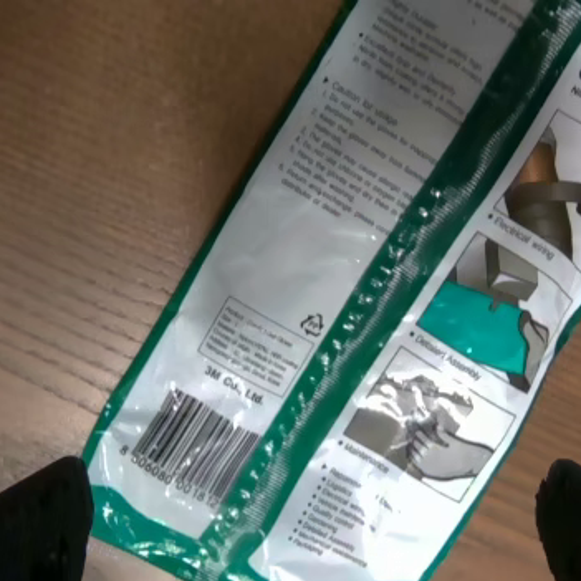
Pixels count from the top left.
- If a line-scan sensor read this frame column by column starting from the right edge, which would it capture first, the barcode or the green glove pack?
- the green glove pack
- Which way in the image should the barcode be dragged so it ends up nearer the green glove pack, left or right?
- right
- If the image is covered over from the bottom upward, is the barcode hidden before the green glove pack?
- yes
